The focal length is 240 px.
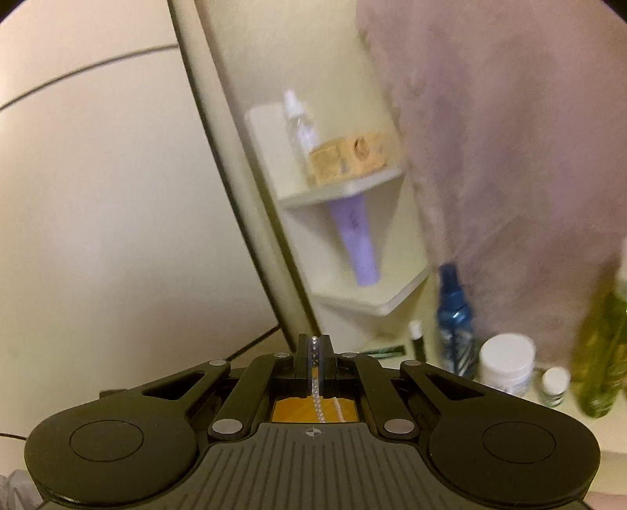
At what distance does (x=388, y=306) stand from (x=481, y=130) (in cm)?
18.3

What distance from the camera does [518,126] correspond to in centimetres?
13.6

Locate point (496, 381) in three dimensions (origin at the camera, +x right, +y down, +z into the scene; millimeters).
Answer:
(193, 126, 207)

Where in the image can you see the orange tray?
[293, 409]

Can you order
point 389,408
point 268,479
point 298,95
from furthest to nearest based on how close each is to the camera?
point 298,95
point 389,408
point 268,479

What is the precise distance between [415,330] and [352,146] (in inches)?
8.60

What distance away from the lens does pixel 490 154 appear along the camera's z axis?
168 mm

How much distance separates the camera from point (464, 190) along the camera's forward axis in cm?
20.7

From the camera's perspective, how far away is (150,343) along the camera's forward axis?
0.435 metres

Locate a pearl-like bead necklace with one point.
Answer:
(315, 368)

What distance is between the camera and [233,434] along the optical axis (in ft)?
0.171

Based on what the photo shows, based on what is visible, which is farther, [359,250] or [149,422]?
[359,250]

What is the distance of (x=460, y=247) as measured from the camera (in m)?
0.233

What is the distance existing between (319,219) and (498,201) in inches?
8.88

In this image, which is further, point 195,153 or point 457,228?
point 195,153

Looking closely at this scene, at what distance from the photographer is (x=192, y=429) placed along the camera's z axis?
5.2cm

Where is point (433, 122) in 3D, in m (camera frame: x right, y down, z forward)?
(0.106, -0.120, 0.190)

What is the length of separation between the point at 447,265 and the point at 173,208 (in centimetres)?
45.1

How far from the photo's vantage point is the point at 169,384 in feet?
0.233
